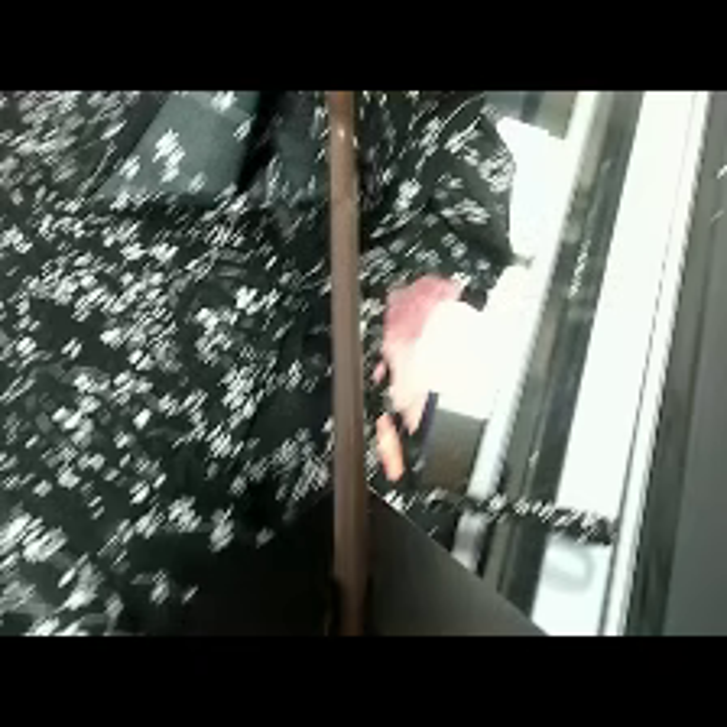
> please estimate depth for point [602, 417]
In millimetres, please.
392 mm
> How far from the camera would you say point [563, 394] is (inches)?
15.6 in
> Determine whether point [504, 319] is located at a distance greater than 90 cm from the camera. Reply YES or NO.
NO
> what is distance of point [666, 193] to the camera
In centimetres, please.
45.9 cm
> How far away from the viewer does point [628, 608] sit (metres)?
0.341 m
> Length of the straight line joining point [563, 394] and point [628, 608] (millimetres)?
109 mm
